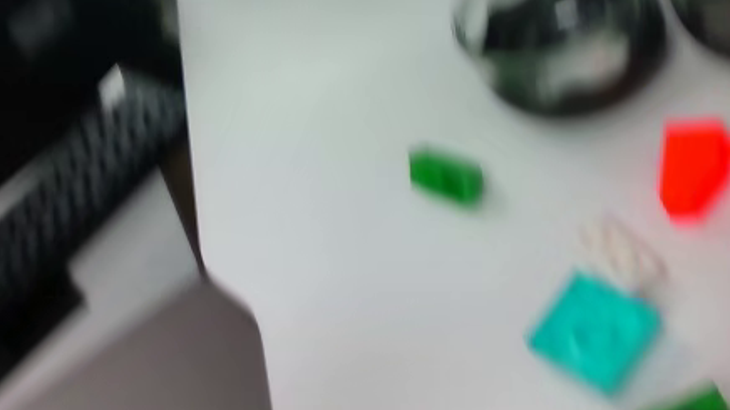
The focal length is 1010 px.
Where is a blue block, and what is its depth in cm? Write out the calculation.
Location: (598, 332)
Opposite edges: (555, 303), (638, 359)
Span in pixels = √((638 − 555)² + (359 − 303)²) = 100 px
Actual span ≈ 3.2 cm
Distance = focal length × actual span / span in pixels = 1010 × 3.2 / 100 = 32.3 cm
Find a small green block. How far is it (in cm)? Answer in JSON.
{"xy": [452, 178], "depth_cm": 40.4}
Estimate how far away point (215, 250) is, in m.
0.460
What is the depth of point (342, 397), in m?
0.368
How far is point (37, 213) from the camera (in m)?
0.834
